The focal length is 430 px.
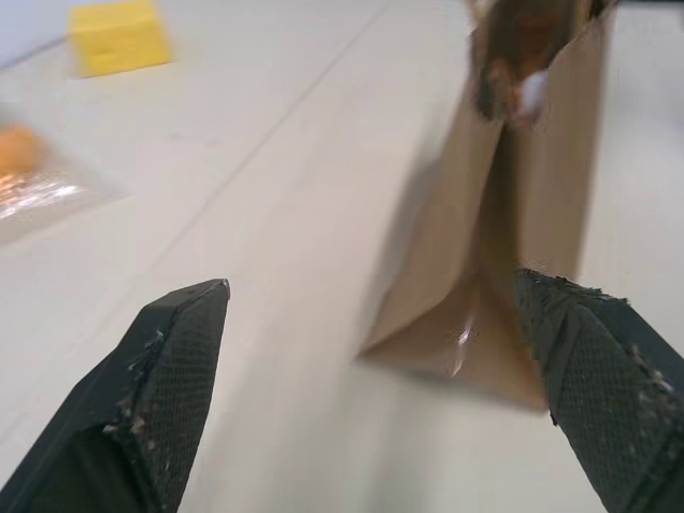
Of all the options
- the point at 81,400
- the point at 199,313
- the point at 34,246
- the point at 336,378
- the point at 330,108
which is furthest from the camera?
the point at 330,108

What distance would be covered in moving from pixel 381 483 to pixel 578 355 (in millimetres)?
126

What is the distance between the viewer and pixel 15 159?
0.322 meters

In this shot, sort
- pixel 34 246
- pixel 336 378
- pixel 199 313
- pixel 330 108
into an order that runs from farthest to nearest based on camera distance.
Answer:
pixel 330 108, pixel 34 246, pixel 336 378, pixel 199 313

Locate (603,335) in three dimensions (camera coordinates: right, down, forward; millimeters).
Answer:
(43, 13, 69)

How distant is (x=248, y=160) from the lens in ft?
1.147

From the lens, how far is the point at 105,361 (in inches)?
2.57

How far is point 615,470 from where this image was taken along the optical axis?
6.7 centimetres

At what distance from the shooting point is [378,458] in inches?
7.11

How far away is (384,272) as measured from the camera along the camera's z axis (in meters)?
0.260

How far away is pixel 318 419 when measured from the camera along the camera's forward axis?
0.191 m

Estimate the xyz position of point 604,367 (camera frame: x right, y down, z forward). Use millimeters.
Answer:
(43, 18, 68)

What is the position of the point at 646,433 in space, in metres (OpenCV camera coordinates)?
(0.044, 0.026, 0.060)

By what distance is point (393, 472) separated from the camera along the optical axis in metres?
0.177

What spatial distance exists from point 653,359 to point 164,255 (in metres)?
0.274

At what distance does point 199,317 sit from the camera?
0.270 feet

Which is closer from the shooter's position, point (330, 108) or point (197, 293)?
point (197, 293)

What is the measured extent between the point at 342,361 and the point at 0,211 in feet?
0.921

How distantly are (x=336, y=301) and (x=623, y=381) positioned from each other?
0.186 meters

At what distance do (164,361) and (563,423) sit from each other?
7.5 centimetres

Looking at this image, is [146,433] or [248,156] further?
[248,156]

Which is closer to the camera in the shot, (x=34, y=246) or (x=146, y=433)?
(x=146, y=433)
